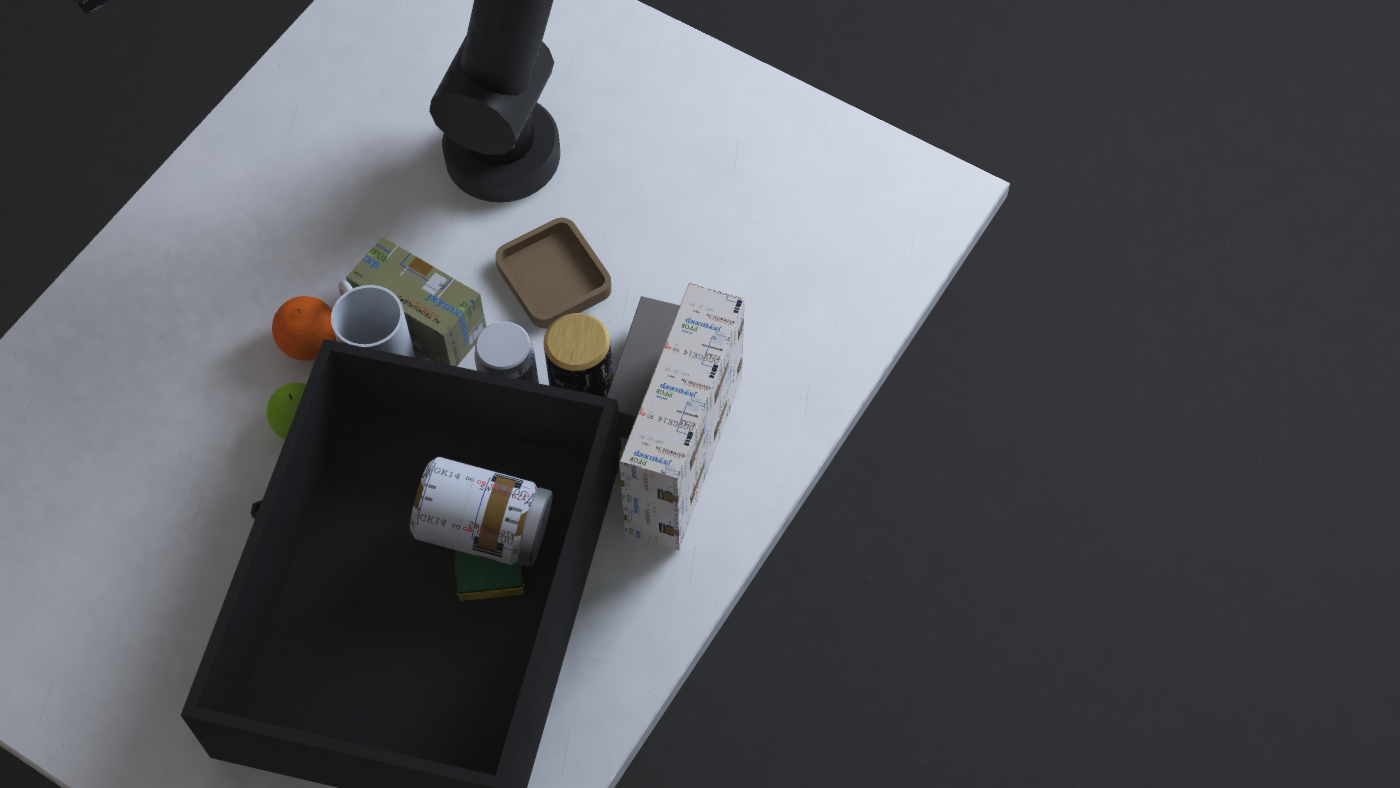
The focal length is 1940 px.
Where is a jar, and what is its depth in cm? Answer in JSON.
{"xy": [480, 512], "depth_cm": 184.4}
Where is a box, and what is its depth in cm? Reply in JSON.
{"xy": [425, 301], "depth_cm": 199.7}
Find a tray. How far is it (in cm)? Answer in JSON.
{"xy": [553, 272], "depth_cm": 209.9}
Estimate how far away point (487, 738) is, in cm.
184.7
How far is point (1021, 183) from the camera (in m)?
3.26
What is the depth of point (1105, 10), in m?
3.44
